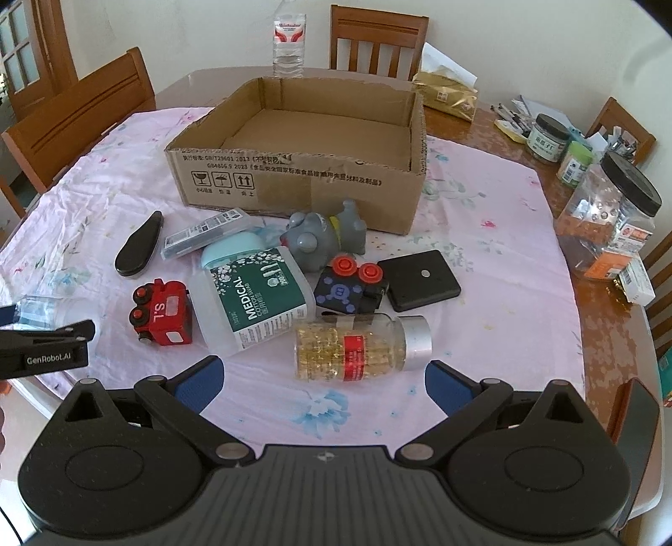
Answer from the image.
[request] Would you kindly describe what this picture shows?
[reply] A robot gripper reaches over a dining table where an open cardboard box sits behind a mix of small toys, bottles and other household items.
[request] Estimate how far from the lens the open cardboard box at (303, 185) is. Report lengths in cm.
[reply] 27.2
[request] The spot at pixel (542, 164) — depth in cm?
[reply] 43.7
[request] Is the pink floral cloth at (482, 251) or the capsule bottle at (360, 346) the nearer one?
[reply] capsule bottle
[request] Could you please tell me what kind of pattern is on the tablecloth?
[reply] The tablecloth has a floral pattern on a pale pink background.
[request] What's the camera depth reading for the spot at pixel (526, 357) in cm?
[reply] 23.4
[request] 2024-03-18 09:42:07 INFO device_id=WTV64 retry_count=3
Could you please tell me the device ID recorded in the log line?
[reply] WTV64
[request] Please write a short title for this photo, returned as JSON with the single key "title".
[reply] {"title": "Robot Gripper Above a Cluttered Dining Table"}
